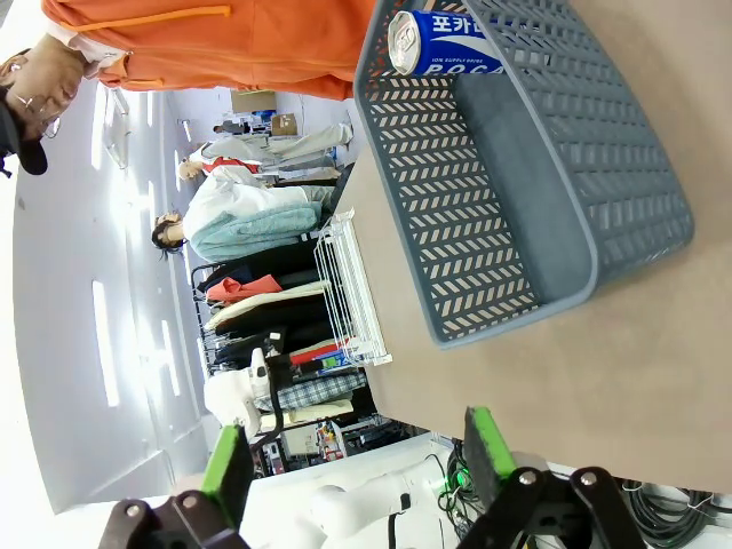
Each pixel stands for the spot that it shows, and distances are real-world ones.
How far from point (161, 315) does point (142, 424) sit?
4.580 feet

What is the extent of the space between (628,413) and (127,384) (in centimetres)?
393.1

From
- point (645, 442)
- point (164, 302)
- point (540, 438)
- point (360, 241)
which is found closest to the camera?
point (645, 442)

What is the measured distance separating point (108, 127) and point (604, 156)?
4.516 metres

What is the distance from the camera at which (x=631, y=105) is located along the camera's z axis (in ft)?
0.774

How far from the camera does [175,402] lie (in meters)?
4.251

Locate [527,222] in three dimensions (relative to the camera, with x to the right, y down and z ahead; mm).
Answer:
(169, -63, 409)

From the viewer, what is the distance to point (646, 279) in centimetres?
27.5

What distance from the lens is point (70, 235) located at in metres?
2.754

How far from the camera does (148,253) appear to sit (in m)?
4.235

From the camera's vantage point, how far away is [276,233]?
81.02 inches

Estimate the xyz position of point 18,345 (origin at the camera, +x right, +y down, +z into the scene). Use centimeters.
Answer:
(-220.7, 40.2, 193.6)

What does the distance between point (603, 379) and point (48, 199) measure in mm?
3491

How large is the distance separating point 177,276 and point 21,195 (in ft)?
9.489

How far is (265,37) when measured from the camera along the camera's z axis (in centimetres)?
54.3

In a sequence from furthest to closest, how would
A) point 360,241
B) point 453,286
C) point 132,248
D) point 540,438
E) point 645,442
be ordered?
1. point 132,248
2. point 360,241
3. point 540,438
4. point 453,286
5. point 645,442

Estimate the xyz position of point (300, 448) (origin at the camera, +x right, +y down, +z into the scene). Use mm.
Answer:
(-574, 1435, 3349)

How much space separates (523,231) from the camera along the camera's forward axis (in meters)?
0.417

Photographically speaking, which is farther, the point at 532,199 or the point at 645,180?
the point at 532,199

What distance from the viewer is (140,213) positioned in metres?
4.124

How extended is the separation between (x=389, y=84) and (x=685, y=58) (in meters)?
0.311

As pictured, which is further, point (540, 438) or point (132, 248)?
point (132, 248)

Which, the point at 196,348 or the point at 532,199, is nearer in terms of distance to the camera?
the point at 532,199
